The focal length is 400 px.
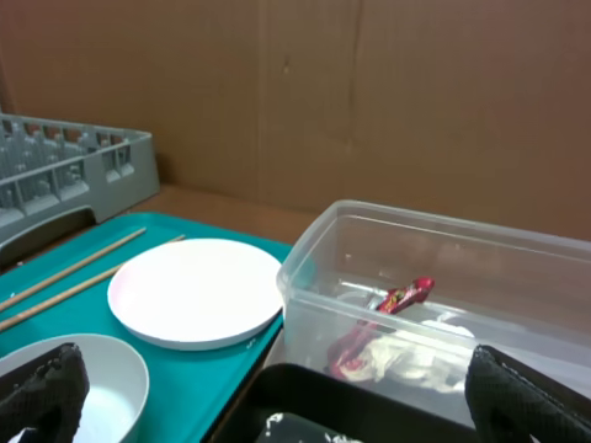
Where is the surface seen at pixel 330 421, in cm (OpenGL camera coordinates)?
(2.5, -14.4, -28.8)

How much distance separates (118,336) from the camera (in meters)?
0.361

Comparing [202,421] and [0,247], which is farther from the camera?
[0,247]

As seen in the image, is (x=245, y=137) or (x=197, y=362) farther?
(x=245, y=137)

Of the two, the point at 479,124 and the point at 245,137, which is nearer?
the point at 479,124

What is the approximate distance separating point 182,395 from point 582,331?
36.7 cm

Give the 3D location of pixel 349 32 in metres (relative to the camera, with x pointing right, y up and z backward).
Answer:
(0.071, 0.252, -0.534)

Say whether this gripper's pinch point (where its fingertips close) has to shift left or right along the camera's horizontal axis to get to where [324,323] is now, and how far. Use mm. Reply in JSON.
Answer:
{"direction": "right", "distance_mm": 24}

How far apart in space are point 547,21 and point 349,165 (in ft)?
0.943

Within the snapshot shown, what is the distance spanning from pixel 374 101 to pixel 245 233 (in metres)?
0.258

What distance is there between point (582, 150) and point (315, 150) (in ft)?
1.111

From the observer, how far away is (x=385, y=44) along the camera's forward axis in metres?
0.524

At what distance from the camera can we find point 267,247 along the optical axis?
0.509m

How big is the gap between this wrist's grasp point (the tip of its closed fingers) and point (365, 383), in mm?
208

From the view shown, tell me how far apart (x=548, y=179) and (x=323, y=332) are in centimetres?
41.1

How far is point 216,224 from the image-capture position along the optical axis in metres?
0.598

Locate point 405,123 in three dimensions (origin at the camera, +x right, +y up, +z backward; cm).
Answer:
(15.0, 13.4, -55.5)

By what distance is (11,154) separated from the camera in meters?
0.699

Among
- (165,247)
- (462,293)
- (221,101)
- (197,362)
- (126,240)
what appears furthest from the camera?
(221,101)

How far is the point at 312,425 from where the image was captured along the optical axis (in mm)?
290

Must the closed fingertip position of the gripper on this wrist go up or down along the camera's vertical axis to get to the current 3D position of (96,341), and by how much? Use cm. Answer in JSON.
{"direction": "down", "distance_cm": 5.5}

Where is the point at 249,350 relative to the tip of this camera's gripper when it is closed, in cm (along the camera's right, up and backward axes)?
(-3.6, -8.0, -26.0)

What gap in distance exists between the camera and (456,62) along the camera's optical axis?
1.655 ft

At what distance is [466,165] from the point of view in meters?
0.549

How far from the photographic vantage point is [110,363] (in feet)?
0.952

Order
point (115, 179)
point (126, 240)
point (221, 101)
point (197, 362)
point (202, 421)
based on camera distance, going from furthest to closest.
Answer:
point (221, 101) → point (115, 179) → point (126, 240) → point (197, 362) → point (202, 421)

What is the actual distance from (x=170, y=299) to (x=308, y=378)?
0.187 m
